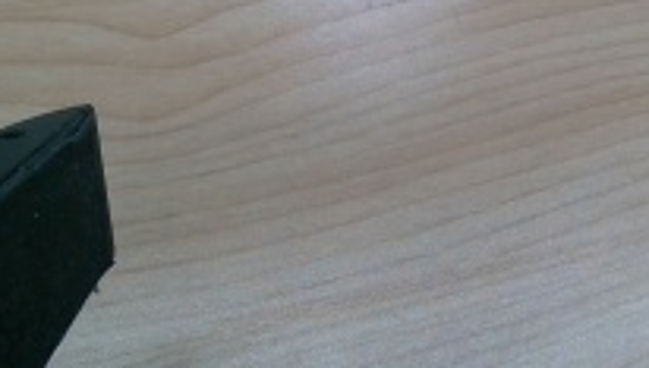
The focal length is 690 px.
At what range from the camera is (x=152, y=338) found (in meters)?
0.12

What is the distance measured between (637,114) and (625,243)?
0.116 ft

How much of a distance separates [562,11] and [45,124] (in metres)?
0.13

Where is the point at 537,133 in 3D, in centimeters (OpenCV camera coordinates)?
(4.7, -1.1, 14.7)

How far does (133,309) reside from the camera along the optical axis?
0.404 ft

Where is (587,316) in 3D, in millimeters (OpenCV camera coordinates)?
(48, 24, 123)

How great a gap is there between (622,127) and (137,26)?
0.375 feet

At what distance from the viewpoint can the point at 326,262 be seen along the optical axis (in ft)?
0.42

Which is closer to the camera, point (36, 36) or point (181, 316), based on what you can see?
point (181, 316)

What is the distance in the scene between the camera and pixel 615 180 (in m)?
0.14

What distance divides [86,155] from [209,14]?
0.09 m

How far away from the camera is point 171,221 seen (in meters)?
0.13

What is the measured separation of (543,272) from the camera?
128 mm

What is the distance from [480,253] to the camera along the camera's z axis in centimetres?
13.0

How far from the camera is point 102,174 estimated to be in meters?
0.09

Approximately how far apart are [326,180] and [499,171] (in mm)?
36

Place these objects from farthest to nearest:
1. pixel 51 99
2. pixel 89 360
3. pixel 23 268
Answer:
pixel 51 99 > pixel 89 360 > pixel 23 268

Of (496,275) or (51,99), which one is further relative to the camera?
(51,99)

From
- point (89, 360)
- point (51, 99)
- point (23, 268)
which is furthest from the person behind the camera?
point (51, 99)

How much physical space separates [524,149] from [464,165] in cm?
1.4

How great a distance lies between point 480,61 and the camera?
158 millimetres

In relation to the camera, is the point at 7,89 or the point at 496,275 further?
the point at 7,89

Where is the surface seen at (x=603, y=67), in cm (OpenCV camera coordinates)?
(6.8, -2.8, 15.9)
